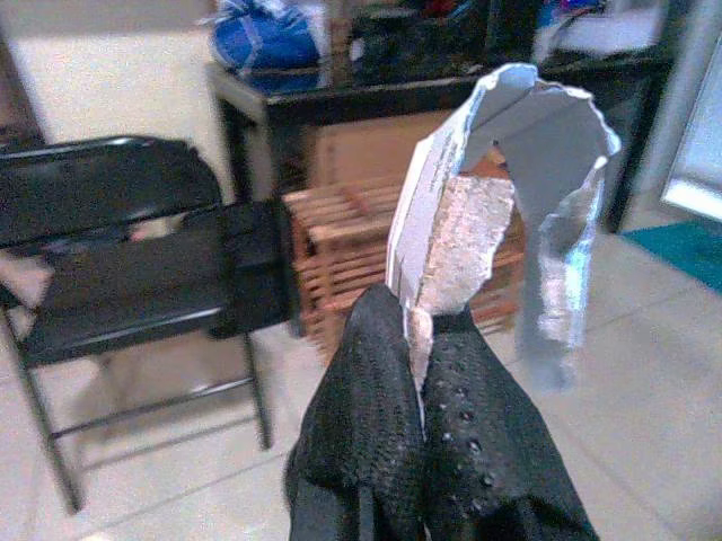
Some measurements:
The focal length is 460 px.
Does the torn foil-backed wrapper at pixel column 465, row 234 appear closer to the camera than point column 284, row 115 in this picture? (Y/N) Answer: Y
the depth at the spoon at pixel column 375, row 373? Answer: Not found
